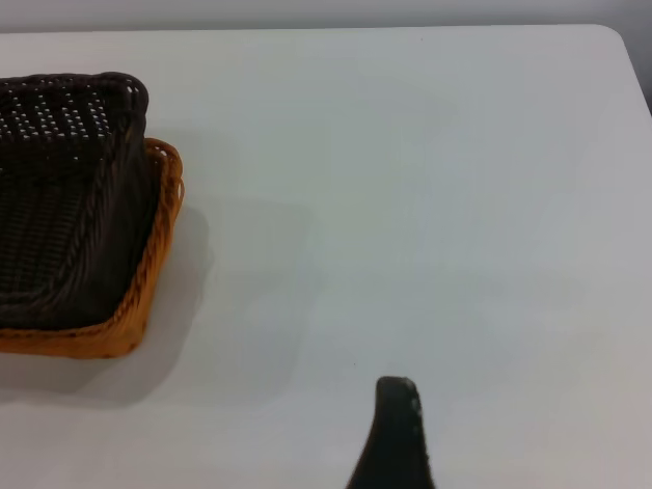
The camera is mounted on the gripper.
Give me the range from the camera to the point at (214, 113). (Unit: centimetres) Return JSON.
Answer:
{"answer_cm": 65.4}
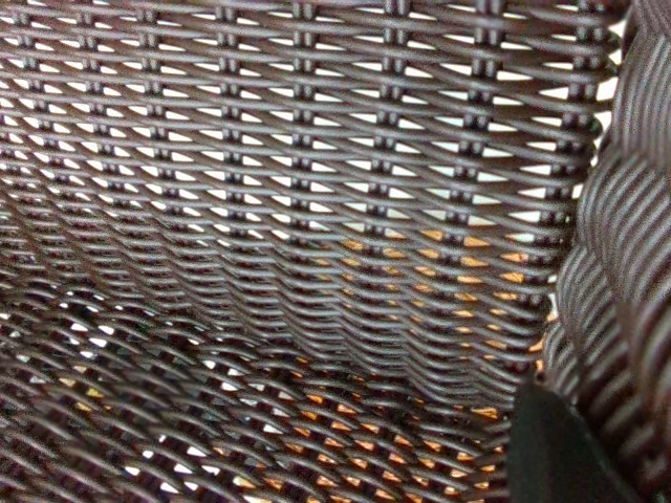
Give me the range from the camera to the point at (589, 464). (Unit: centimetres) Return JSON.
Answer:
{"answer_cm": 9.5}
